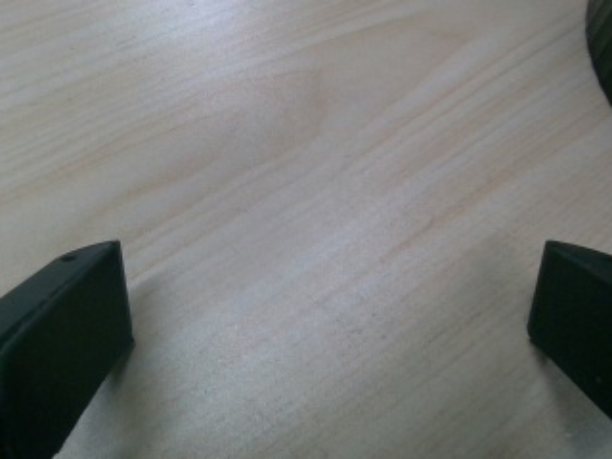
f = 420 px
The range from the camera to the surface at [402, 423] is 3.6 in.
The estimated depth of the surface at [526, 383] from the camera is 3.8 in.
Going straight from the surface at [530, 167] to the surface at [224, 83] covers 3.8 in.
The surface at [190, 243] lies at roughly 4.3 in from the camera.
